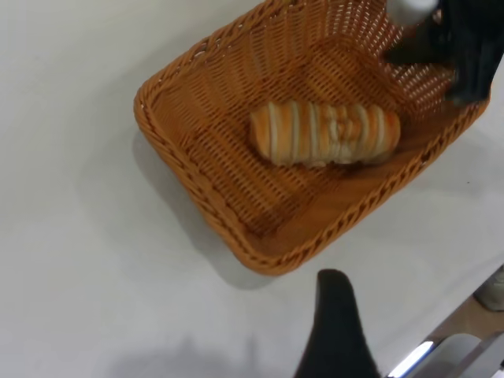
For moving the basket at (x=312, y=50) to the bread, state the direction in the image: up or down. -> down
Is the bread under 0.088 m across? Yes or no? -> Yes
